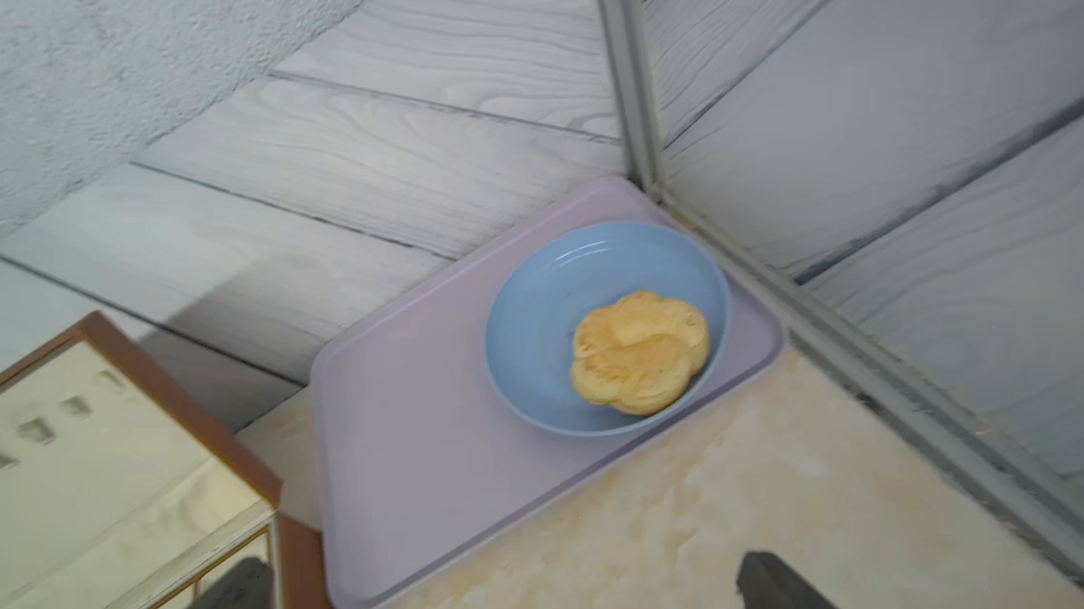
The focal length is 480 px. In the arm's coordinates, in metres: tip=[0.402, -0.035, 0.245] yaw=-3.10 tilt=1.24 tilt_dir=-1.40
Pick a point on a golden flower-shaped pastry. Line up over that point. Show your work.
Golden flower-shaped pastry: pixel (639, 349)
Going straight down, the gripper lands: below the image
Offset right in the image ~ 0.029 m
Offset up in the image ~ 0.175 m
Image right, in the arm's axes = (cos(yaw), sin(yaw)) = (cos(-3.10), sin(-3.10)) = (-0.999, -0.042)
Image up, in the arm's axes = (-sin(yaw), cos(yaw)) = (0.042, -0.999)
Move = offset right * image right + offset up * image up = 0.029 * (-0.999, -0.042) + 0.175 * (0.042, -0.999) = (-0.022, -0.176) m
New position = tip + move = (0.402, -0.035) + (-0.022, -0.176) = (0.380, -0.211) m
Length of the move = sqrt((-0.022)**2 + (-0.176)**2) = 0.177 m
Already lined up (within 0.02 m)? 0.177 >= 0.02, so no
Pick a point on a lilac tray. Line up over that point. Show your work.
Lilac tray: pixel (418, 450)
Going straight down, the gripper lands: below the image
Offset right in the image ~ -0.160 m
Offset up in the image ~ 0.152 m
Image right, in the arm's axes = (cos(yaw), sin(yaw)) = (cos(-3.10), sin(-3.10)) = (-0.999, -0.042)
Image up, in the arm's axes = (-sin(yaw), cos(yaw)) = (0.042, -0.999)
Move = offset right * image right + offset up * image up = -0.160 * (-0.999, -0.042) + 0.152 * (0.042, -0.999) = (0.166, -0.145) m
New position = tip + move = (0.402, -0.035) + (0.166, -0.145) = (0.568, -0.180) m
Length of the move = sqrt(0.166**2 + (-0.145)**2) = 0.220 m
Already lined up (within 0.02 m)? 0.220 >= 0.02, so no
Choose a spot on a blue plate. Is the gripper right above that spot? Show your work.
Blue plate: pixel (535, 310)
Going straight down, the gripper lands: below the image
Offset right in the image ~ -0.051 m
Offset up in the image ~ 0.253 m
Image right, in the arm's axes = (cos(yaw), sin(yaw)) = (cos(-3.10), sin(-3.10)) = (-0.999, -0.042)
Image up, in the arm's axes = (-sin(yaw), cos(yaw)) = (0.042, -0.999)
Move = offset right * image right + offset up * image up = -0.051 * (-0.999, -0.042) + 0.253 * (0.042, -0.999) = (0.062, -0.251) m
New position = tip + move = (0.402, -0.035) + (0.062, -0.251) = (0.464, -0.286) m
Length of the move = sqrt(0.062**2 + (-0.251)**2) = 0.259 m
Lined up (within 0.02 m)? 0.259 >= 0.02, so no
